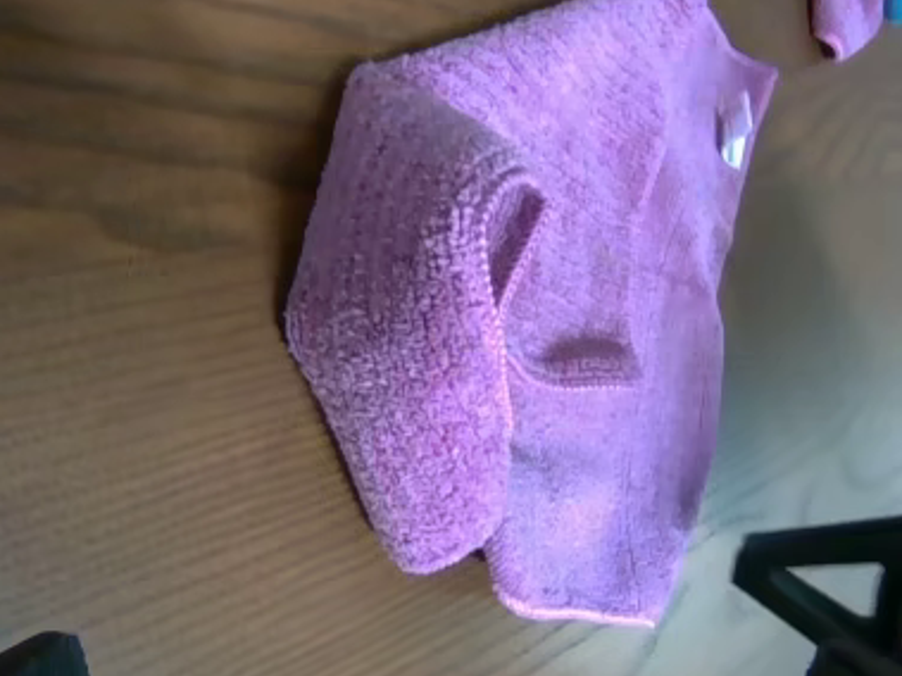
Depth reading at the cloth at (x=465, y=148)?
19.4cm.
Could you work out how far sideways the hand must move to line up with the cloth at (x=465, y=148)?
0.8cm right.
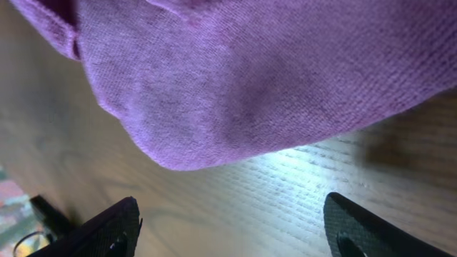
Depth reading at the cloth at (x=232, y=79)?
11.4cm.
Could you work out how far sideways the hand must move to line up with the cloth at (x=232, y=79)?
0.3cm right.
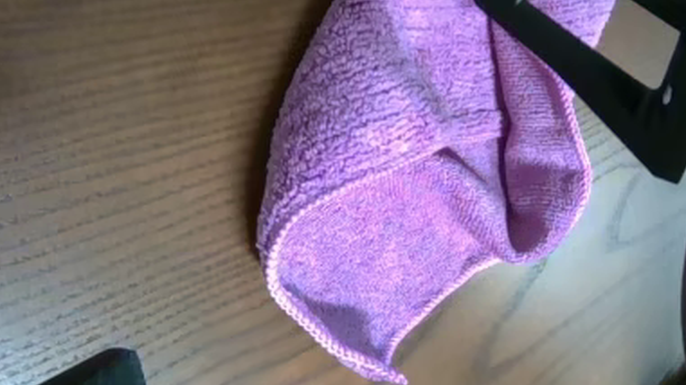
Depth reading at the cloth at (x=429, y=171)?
22.7cm.
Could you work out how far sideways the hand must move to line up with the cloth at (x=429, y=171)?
0.9cm right.
